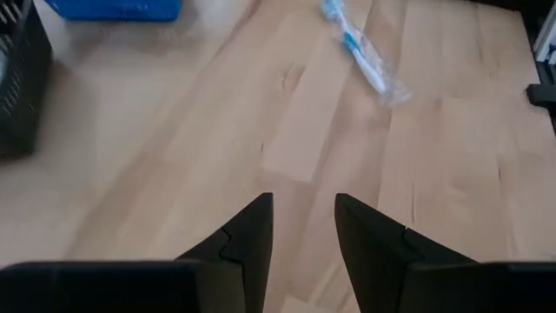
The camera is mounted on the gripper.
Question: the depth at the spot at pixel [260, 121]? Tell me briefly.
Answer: Looks like 0.243 m.

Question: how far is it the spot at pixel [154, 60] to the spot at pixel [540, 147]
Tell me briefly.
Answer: Around 0.368 m, point to point.

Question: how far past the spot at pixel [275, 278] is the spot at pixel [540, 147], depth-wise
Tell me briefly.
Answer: The spot at pixel [540, 147] sits 0.072 m further back.

